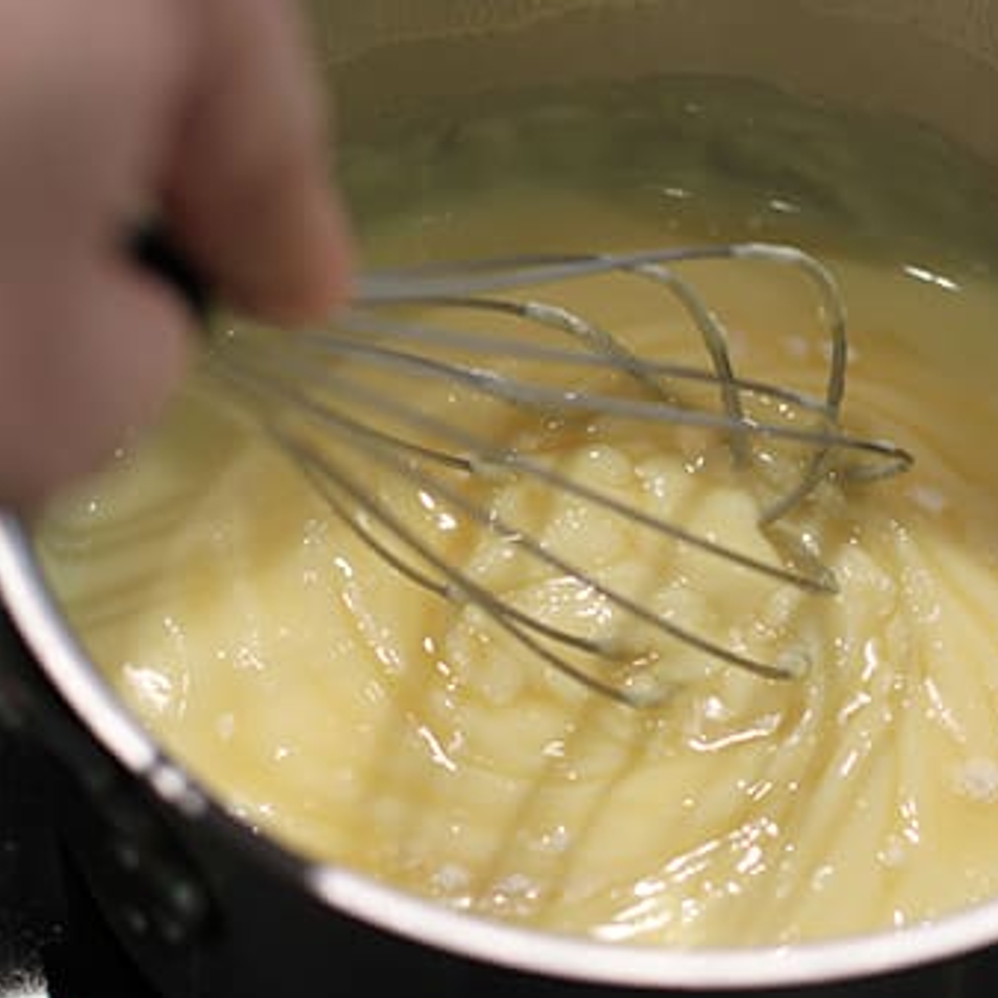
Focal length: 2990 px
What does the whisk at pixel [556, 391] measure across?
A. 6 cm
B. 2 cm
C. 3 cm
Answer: A.
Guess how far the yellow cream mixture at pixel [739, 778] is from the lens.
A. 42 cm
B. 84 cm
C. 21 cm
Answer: A.
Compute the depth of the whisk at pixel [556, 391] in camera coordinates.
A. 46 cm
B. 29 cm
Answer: A.
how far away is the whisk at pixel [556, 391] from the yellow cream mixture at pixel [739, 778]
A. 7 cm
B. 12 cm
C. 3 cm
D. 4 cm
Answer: A.
